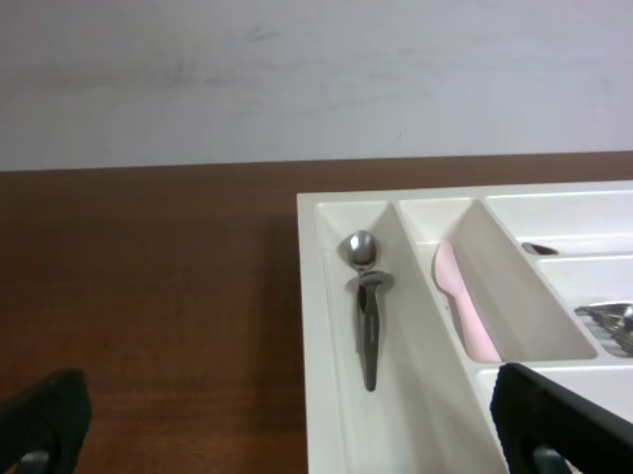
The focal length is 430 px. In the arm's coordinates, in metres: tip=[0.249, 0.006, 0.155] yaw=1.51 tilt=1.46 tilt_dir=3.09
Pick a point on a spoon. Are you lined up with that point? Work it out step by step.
Spoon: pixel (631, 316)
Spot straight below the gripper: below the picture
Offset right in the picture ≈ 0.247 m
Offset up in the picture ≈ 0.173 m
Picture right, in the arm's axes = (cos(yaw), sin(yaw)) = (cos(1.51), sin(1.51)) = (0.061, 0.998)
Picture up, in the arm's axes = (-sin(yaw), cos(yaw)) = (-0.998, 0.061)
Move = offset right · picture right + offset up · picture up = 0.247 · (0.061, 0.998) + 0.173 · (-0.998, 0.061) = (-0.158, 0.257) m
New position = tip + move = (0.249, 0.006) + (-0.158, 0.257) = (0.091, 0.263) m
Distance to move = √((-0.158)² + 0.257²) = 0.302 m
Lined up (within 0.02 m)? 0.302 ≥ 0.02, so no
